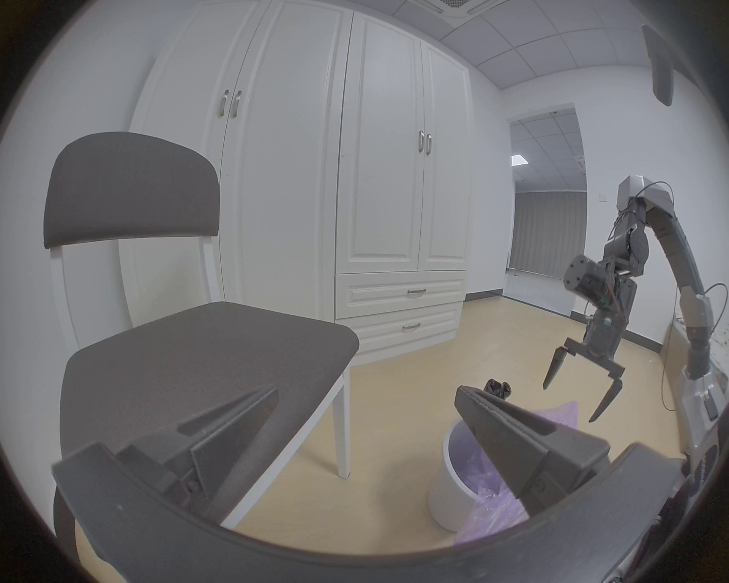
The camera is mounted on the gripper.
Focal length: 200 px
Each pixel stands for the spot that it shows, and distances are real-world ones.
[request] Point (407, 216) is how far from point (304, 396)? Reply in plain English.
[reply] Measured point to point, point (304, 396) and point (407, 216) are 809 mm apart.
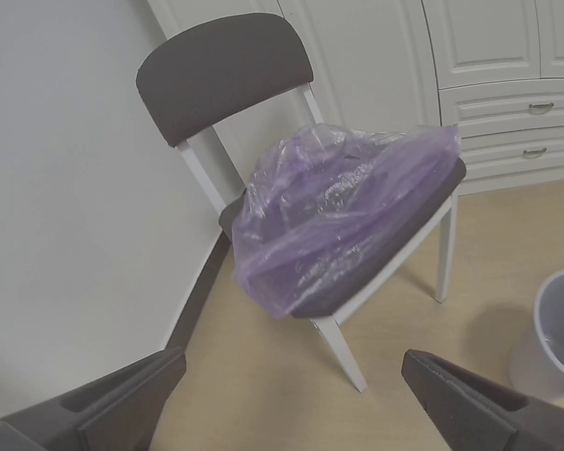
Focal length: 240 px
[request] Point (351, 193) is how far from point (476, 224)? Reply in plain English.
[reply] Measured point to point, point (476, 224) and point (351, 193) are 744 mm apart.
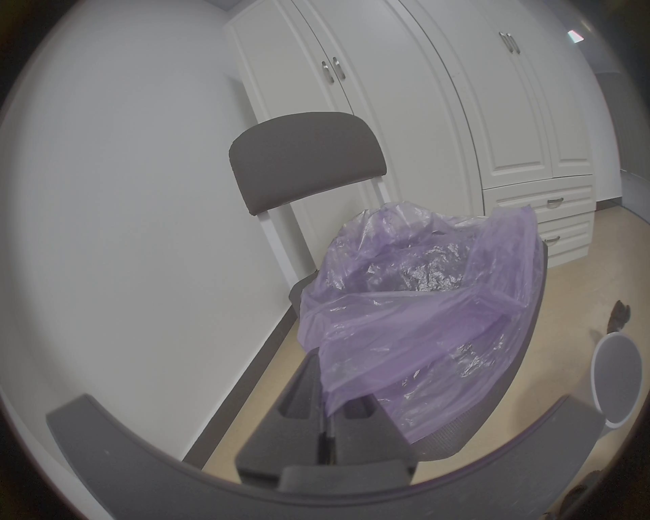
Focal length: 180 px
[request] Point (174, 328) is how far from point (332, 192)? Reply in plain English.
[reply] Measured point to point, point (332, 192) and point (174, 328) are 767 mm apart.
